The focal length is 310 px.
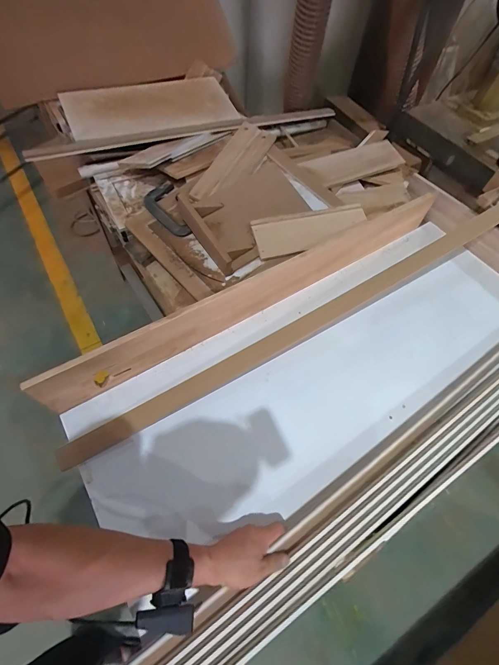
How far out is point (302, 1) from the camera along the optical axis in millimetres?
1100

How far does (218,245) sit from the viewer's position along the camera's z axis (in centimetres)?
90.4

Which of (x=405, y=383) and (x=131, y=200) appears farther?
(x=131, y=200)

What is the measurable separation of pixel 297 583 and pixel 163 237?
2.760ft

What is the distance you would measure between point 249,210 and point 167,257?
273 millimetres

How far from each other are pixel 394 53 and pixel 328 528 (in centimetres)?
155.2

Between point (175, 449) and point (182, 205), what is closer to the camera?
point (175, 449)

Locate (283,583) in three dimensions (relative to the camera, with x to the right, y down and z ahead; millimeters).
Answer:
(55, 405, 502)

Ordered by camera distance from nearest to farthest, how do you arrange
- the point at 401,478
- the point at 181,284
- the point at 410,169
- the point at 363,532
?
the point at 363,532, the point at 401,478, the point at 181,284, the point at 410,169

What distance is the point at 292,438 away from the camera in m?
0.662

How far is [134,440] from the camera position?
633 millimetres

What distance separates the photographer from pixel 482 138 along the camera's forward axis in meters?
1.085

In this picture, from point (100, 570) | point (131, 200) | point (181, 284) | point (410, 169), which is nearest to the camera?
point (100, 570)

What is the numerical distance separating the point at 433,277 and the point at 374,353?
324 millimetres

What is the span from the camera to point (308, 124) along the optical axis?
1.420 m

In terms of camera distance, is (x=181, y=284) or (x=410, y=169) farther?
(x=410, y=169)

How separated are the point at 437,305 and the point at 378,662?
130.2 cm

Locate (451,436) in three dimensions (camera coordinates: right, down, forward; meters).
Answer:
(0.416, 0.215, 0.641)

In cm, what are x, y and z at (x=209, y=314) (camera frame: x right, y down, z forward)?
(-8.7, -3.9, 67.0)

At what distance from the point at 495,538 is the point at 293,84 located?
81.01 inches

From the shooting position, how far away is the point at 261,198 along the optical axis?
0.932 meters

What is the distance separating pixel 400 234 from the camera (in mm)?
970

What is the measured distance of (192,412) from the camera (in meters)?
0.664
